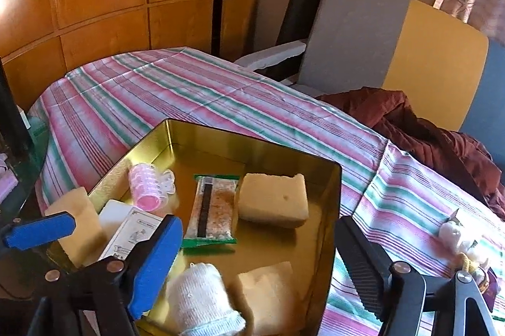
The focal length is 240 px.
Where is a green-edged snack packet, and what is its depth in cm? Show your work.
Position in the image: (214, 211)
Edge pixels: (192, 209), (235, 213)
Size in the image = sqrt((235 - 192)^2 + (213 - 209)^2) = 43 px
True size ≈ 5.2 cm
Distance = focal length * true size / size in the image = 240 * 5.2 / 43 = 29.0 cm
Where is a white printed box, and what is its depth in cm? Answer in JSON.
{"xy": [135, 231], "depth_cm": 20.1}
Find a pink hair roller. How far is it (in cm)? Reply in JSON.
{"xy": [148, 186], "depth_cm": 27.1}
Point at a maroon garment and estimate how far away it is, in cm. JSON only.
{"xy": [434, 130], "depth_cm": 48.6}
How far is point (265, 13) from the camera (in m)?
1.301
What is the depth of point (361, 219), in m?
0.305
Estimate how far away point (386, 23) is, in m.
0.746
